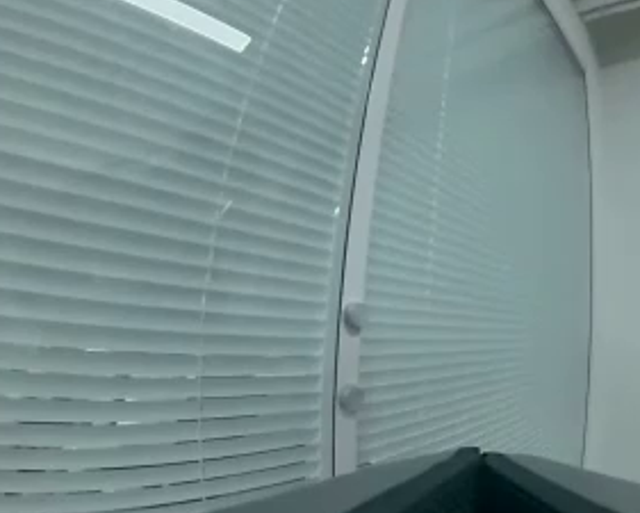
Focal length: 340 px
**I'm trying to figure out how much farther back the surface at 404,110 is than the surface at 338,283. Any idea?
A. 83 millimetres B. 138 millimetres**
A

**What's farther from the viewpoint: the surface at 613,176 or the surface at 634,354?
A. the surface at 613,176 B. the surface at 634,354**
A

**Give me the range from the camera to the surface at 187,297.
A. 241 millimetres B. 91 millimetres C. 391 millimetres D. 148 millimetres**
C

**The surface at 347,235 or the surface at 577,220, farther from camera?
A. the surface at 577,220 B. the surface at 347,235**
A

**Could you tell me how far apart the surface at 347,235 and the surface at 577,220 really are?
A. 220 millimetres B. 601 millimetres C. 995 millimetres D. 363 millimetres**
C

